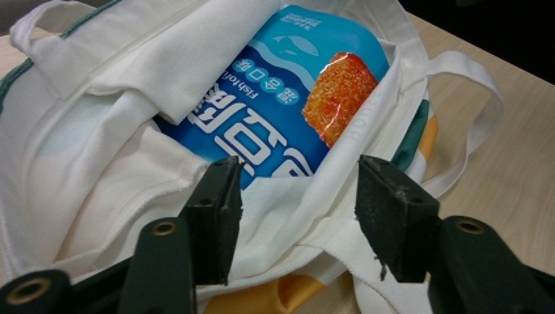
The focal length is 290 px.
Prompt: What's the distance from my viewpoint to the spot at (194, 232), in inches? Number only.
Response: 2.8

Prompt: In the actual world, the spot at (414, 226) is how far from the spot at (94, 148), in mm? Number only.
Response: 152

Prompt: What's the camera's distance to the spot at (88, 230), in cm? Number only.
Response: 13.1

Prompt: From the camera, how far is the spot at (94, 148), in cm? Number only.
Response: 14.7

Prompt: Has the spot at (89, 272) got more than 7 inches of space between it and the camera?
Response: nope

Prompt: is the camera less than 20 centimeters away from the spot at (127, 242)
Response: yep

